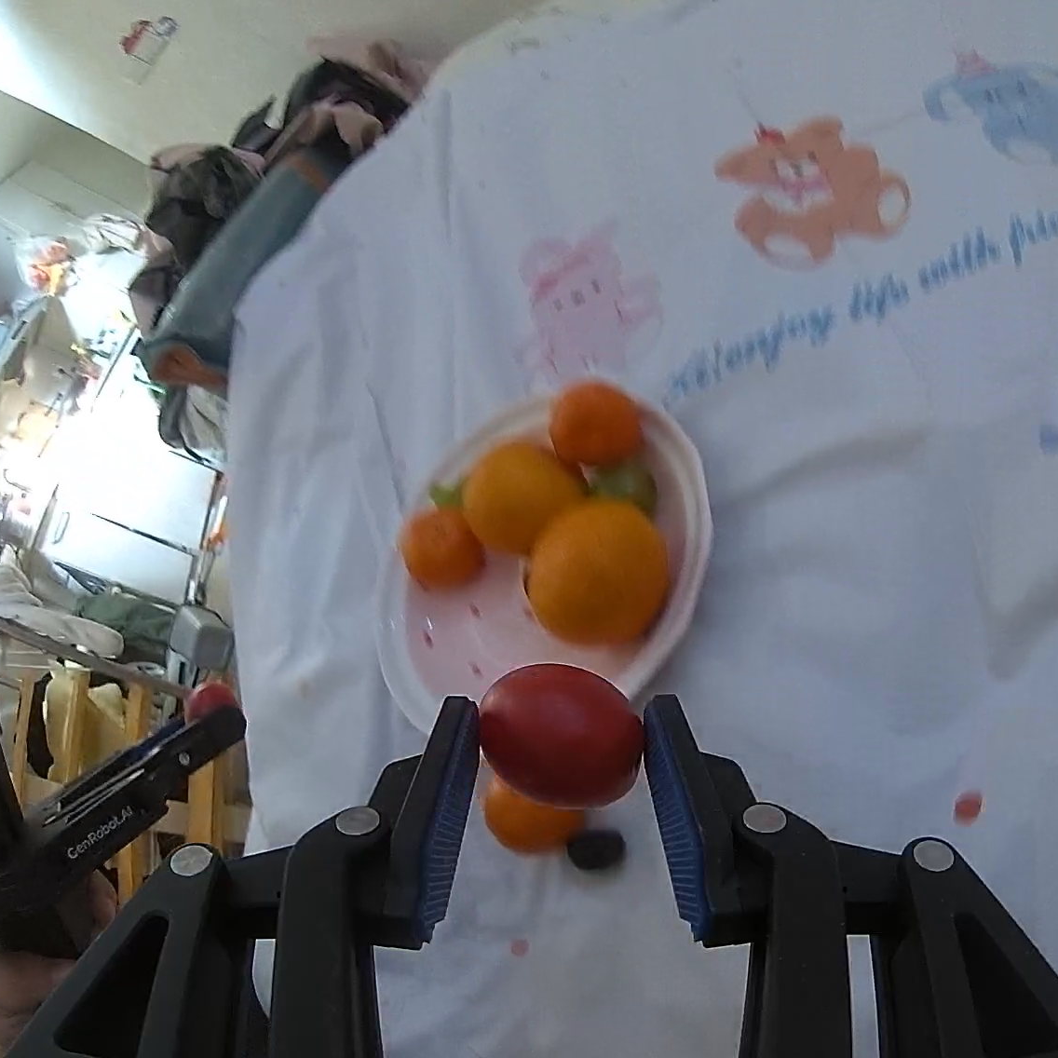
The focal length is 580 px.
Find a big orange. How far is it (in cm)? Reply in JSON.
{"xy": [596, 572], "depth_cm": 21.9}
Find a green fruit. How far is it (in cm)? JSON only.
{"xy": [628, 480], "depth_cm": 26.1}
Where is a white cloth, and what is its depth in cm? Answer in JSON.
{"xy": [1021, 492], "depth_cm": 15.7}
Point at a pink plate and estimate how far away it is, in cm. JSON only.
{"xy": [441, 644], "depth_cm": 31.4}
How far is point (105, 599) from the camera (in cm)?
178.0
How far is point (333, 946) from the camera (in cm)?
5.3
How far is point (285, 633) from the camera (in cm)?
39.5
